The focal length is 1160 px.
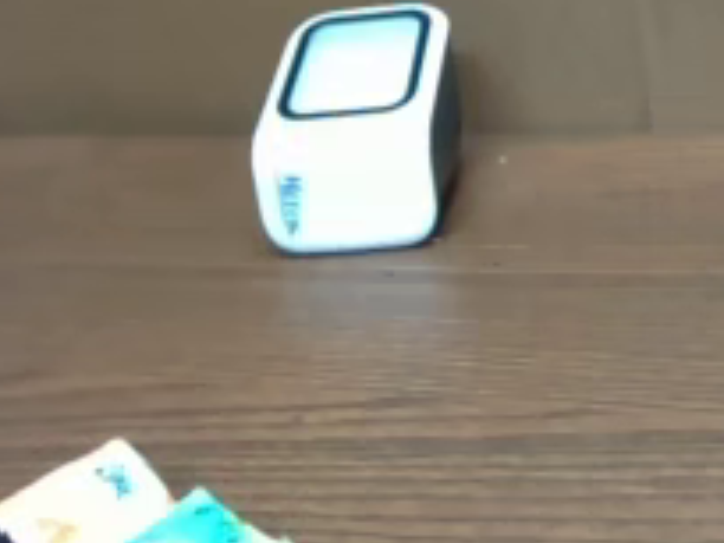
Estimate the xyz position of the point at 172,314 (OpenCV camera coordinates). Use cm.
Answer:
(-8.5, 1.9, 57.0)

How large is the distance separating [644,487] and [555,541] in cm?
3.7

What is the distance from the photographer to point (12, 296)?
2.046 feet

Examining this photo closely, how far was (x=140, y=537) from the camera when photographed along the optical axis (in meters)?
0.370

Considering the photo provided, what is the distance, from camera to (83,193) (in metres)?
0.731

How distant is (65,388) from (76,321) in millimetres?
63

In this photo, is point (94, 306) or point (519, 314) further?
point (94, 306)

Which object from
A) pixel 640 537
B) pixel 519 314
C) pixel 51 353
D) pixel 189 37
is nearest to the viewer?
pixel 640 537

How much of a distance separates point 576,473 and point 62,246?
364 millimetres

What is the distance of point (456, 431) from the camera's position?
0.437 meters

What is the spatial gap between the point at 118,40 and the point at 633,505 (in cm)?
53.0

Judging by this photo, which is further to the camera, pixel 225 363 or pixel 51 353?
pixel 51 353

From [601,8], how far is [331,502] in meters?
0.333

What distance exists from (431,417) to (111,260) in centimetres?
25.2

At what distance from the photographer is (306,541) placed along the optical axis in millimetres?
403

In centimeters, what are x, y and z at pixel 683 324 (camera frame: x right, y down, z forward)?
(13.2, 2.2, 46.2)

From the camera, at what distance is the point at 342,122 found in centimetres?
56.5

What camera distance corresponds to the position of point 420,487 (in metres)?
0.415

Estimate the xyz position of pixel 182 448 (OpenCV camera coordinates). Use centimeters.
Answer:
(-6.5, 6.7, 47.0)

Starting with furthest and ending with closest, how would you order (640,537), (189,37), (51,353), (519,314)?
(189,37) → (51,353) → (519,314) → (640,537)

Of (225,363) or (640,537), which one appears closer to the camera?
(640,537)

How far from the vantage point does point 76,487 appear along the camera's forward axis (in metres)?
0.414

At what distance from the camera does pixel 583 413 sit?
1.406 feet
